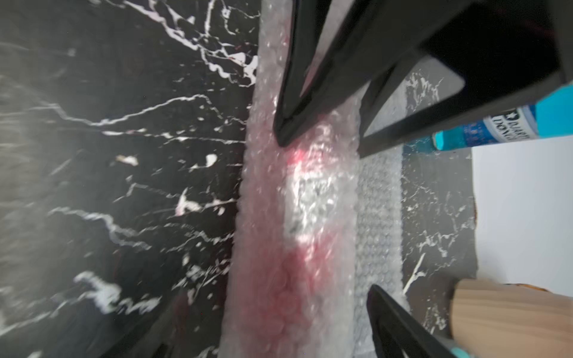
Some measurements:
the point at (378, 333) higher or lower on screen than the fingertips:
lower
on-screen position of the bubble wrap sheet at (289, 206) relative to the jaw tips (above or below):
above
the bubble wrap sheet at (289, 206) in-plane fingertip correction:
right 0.4 centimeters / up 3.4 centimeters
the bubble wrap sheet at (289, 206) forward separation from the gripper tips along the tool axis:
2.0 centimeters
